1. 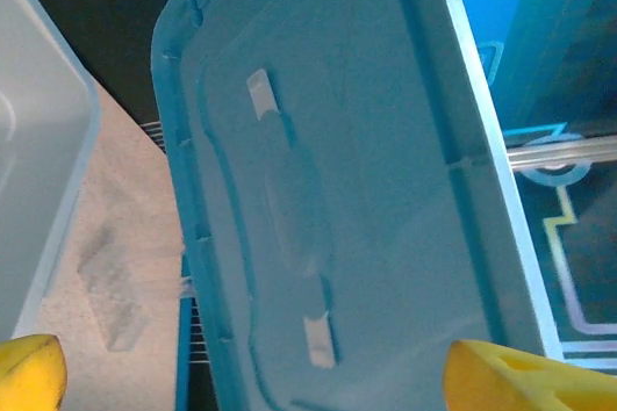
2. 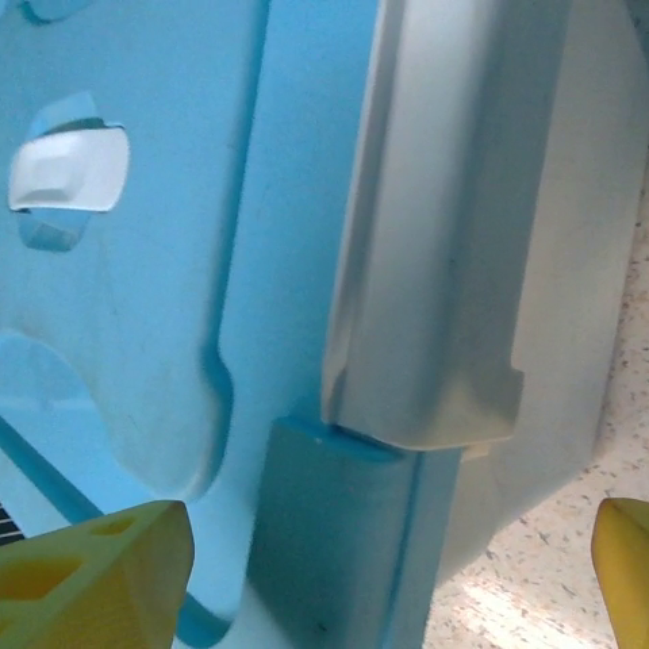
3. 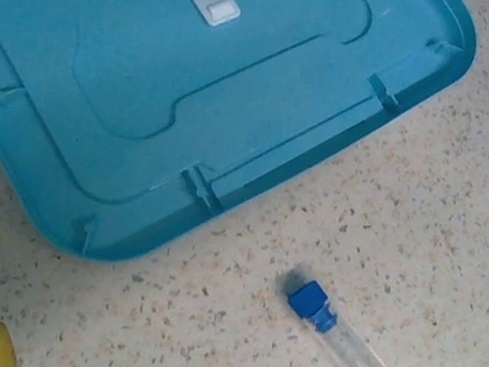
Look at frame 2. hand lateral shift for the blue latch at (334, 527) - 0.9 cm left
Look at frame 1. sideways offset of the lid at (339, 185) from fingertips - 4.0 cm right
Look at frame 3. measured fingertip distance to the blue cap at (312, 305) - 13.8 cm
